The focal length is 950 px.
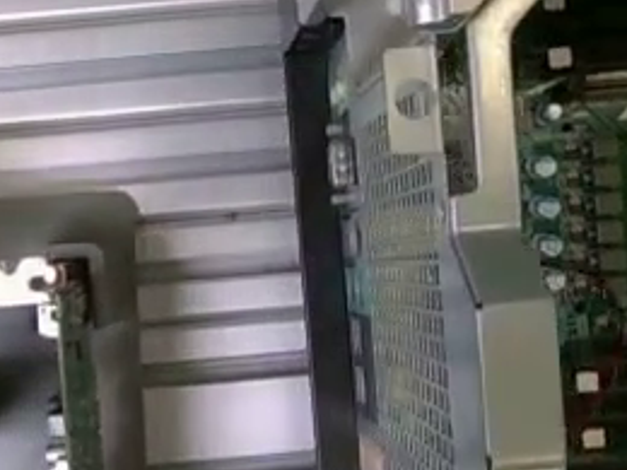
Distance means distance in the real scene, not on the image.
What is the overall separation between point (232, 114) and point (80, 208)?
0.225 feet

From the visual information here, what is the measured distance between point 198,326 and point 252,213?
0.158 ft

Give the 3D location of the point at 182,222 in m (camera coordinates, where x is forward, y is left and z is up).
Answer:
(0.364, 0.051, 0.005)

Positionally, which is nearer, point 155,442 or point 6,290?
point 6,290

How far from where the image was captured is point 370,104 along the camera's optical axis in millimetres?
299

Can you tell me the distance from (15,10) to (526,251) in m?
0.23

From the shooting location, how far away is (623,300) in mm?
368

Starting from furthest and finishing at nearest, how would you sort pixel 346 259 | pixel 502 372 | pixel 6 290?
pixel 346 259, pixel 6 290, pixel 502 372

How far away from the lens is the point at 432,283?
23.6 cm

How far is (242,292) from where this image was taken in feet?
1.20

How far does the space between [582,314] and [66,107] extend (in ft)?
0.69

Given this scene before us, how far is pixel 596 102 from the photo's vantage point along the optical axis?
0.37 meters

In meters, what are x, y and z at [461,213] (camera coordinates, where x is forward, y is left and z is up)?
(0.222, -0.033, 0.005)

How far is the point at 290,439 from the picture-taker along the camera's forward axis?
366 mm

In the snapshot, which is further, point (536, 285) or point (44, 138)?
point (44, 138)

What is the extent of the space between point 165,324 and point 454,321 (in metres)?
0.17

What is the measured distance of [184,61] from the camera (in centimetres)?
36.6

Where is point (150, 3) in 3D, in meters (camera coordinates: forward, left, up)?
(0.366, 0.063, 0.089)

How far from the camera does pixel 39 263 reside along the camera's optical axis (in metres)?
0.24

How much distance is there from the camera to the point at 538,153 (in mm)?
367

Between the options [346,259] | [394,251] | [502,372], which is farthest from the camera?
[346,259]

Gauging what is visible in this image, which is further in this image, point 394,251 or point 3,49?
point 3,49

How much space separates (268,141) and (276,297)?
0.06 meters
